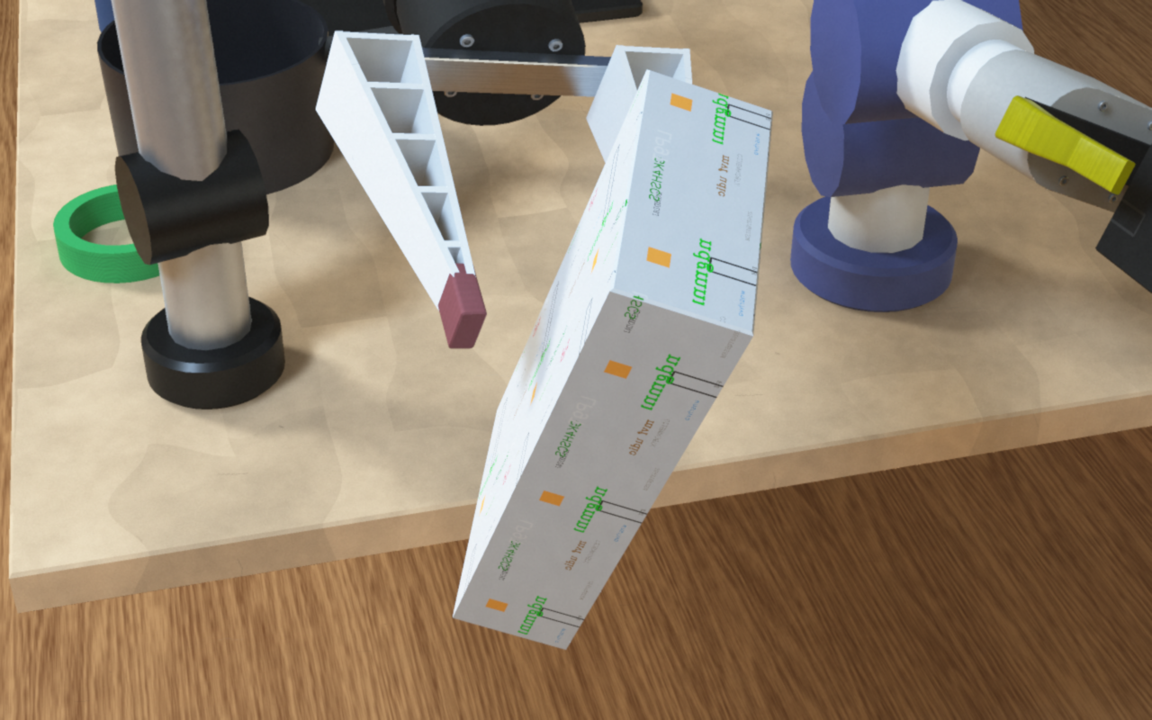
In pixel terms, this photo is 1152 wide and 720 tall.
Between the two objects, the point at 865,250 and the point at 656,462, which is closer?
the point at 656,462

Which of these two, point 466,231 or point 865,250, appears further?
point 466,231

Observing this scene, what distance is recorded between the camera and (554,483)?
509 mm

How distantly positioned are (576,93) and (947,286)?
1.920 ft

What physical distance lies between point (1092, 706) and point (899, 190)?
79.2cm

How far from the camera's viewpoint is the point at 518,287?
1.163m

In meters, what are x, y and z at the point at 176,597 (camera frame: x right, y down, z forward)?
(-0.424, 0.252, 1.801)

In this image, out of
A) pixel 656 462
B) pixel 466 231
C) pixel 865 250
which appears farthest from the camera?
pixel 466 231

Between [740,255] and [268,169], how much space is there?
2.757ft

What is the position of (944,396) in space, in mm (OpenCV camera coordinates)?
(232, 23, 1065)

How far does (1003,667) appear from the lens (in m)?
1.726

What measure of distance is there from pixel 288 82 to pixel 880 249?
441 millimetres

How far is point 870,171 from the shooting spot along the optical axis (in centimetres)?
108.6

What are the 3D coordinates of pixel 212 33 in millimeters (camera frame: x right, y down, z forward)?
(-289, -260, 1350)

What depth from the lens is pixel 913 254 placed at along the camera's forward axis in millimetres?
1136

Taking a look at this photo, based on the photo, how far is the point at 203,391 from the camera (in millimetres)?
1036

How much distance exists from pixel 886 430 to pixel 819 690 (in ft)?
2.377

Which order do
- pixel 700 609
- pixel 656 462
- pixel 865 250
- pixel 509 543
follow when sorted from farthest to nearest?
pixel 700 609 → pixel 865 250 → pixel 509 543 → pixel 656 462

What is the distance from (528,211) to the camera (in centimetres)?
124.6

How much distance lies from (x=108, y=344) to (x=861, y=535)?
1022mm

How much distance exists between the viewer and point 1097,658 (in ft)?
5.701

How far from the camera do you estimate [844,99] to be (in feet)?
3.075
